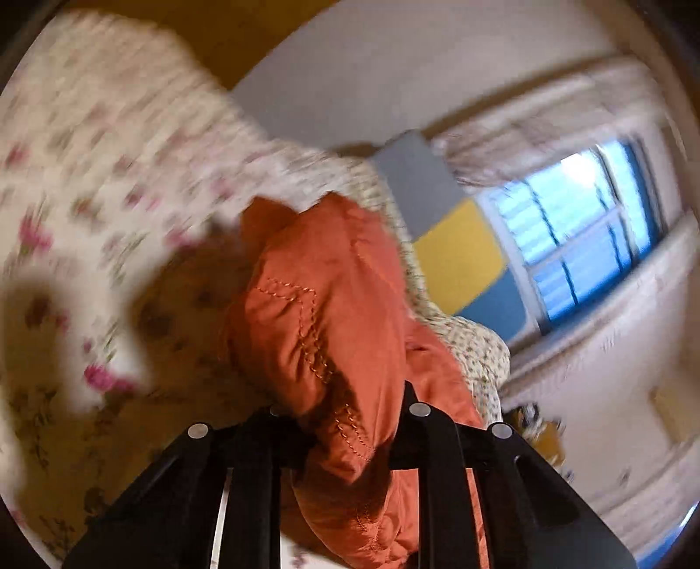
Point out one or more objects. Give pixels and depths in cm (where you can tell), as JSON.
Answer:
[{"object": "curtained window", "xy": [582, 228]}, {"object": "jacket", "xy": [324, 307], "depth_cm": 8.0}, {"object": "quilt", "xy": [88, 175]}]

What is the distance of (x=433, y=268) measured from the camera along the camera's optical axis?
108.3 centimetres

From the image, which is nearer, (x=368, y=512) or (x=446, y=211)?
(x=368, y=512)

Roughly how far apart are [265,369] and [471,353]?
4.226ft

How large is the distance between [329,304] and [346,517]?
7.5 centimetres

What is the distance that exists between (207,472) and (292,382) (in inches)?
1.48

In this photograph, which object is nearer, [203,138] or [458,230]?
[203,138]

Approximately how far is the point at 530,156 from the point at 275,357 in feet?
4.491

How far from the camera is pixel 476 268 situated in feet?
3.605

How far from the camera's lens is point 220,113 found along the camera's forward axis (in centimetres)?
32.1

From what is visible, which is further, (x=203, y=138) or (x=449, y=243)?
(x=449, y=243)

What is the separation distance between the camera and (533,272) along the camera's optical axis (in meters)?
1.385

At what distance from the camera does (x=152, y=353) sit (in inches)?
4.72

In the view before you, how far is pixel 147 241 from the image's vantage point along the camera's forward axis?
147mm

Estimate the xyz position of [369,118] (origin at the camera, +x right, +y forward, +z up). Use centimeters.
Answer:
(10.0, 116.2, 88.1)

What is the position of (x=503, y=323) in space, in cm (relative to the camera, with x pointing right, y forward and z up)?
(77.6, 121.0, -15.2)

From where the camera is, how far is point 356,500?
0.232 feet

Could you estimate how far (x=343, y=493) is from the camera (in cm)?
7.1
